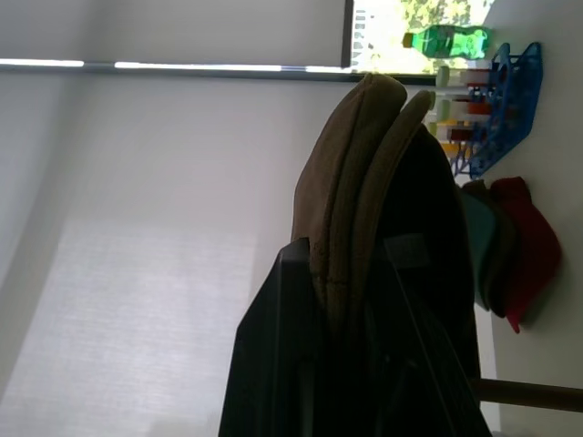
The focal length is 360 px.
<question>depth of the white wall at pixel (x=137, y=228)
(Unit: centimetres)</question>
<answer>87.9 cm</answer>
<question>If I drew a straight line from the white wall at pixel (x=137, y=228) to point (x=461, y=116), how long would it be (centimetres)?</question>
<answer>74.5 cm</answer>
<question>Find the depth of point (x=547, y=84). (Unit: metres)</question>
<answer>0.496 m</answer>
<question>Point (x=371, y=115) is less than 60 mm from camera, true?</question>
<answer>No</answer>
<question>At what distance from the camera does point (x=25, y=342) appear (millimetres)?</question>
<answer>810 mm</answer>
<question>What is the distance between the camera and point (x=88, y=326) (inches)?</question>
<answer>31.9 in</answer>
